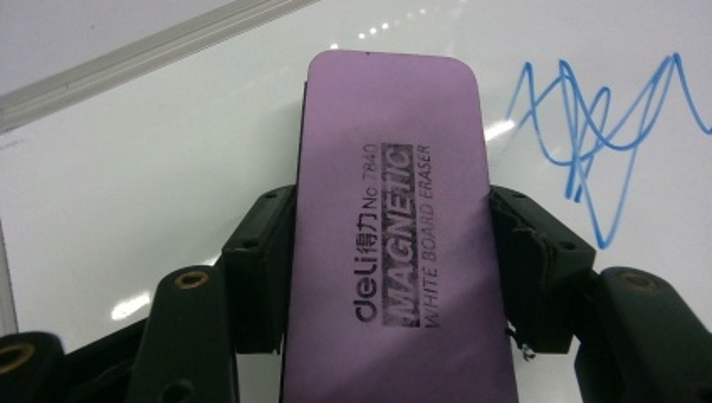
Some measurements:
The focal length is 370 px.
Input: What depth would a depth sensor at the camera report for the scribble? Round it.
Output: 13 centimetres.
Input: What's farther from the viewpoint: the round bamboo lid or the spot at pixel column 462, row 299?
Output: Not in this picture.
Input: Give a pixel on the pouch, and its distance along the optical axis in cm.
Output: Can't see any pouch.
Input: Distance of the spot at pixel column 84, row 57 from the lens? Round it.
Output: 16 centimetres.
